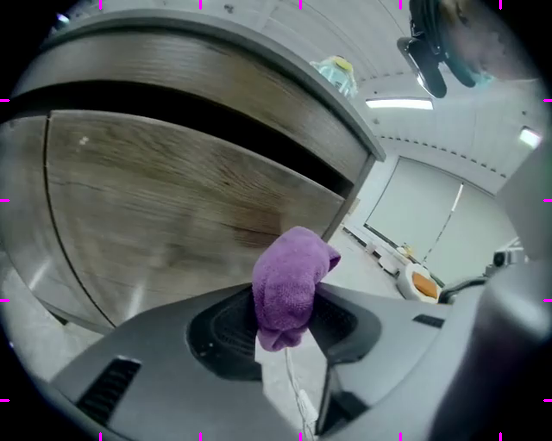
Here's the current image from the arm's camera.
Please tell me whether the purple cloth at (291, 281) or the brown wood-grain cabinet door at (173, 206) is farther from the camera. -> the brown wood-grain cabinet door
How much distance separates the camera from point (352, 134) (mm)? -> 119 millimeters
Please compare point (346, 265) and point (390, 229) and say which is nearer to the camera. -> point (346, 265)
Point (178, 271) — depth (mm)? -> 124 millimeters
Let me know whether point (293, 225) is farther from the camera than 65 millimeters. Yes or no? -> yes
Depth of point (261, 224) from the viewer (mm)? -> 138 millimeters
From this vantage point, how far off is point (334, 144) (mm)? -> 118 millimeters
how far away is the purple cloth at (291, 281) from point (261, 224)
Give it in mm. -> 79 millimeters
